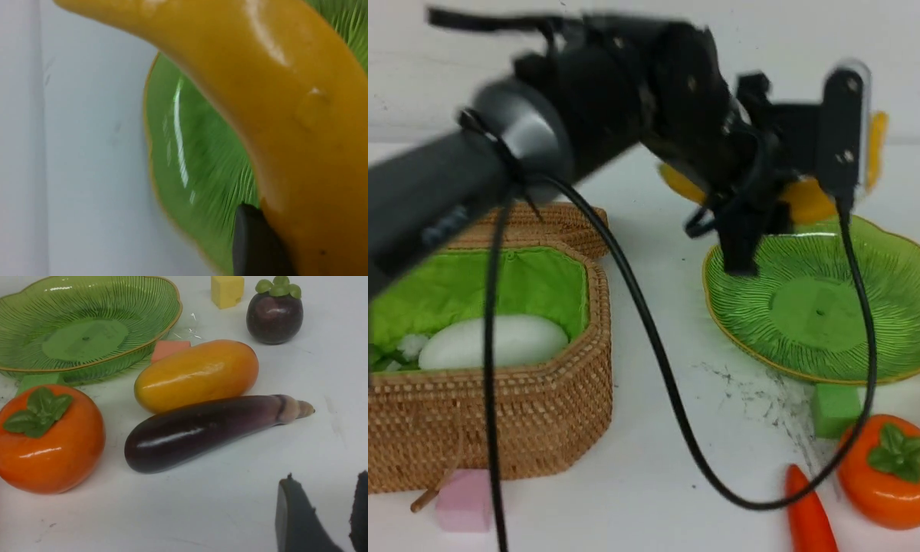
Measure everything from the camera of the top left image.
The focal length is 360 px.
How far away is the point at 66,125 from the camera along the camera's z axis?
0.48 m

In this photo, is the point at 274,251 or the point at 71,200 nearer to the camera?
the point at 274,251

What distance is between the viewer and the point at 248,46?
78 millimetres

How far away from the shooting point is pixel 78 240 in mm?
437

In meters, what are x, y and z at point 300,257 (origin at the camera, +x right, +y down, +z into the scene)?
(0.027, 0.028, 0.086)

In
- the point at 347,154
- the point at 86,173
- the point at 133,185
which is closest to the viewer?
the point at 347,154

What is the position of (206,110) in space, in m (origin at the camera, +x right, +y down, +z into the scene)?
(0.020, -0.025, 0.329)

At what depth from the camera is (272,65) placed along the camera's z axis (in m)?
0.08

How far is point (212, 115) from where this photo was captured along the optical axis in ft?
1.08

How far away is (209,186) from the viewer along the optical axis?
0.32 metres

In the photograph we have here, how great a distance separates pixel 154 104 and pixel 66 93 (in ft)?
0.68

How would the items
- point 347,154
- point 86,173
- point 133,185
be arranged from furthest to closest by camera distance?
point 86,173, point 133,185, point 347,154

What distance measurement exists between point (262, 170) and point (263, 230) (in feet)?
0.06

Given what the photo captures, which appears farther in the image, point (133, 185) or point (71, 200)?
point (71, 200)

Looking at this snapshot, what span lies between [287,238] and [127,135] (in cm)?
33.0

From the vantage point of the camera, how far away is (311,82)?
76mm

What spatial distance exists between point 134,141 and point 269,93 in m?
0.33

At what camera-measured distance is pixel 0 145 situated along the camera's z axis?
18.12 inches

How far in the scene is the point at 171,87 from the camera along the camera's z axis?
1.066 ft

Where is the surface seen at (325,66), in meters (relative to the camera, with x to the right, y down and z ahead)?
(0.029, -0.015, 0.076)

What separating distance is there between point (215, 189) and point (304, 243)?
233 mm

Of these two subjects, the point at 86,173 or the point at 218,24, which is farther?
the point at 86,173

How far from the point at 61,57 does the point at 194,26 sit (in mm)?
462
